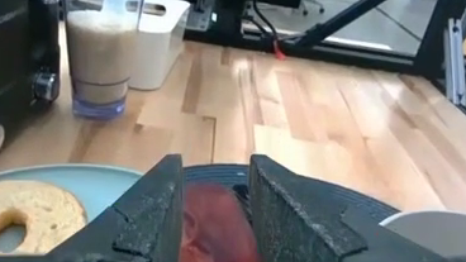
Distance from the claw tips to the fruit located at (214, 248) is estimated at 12.8 cm.
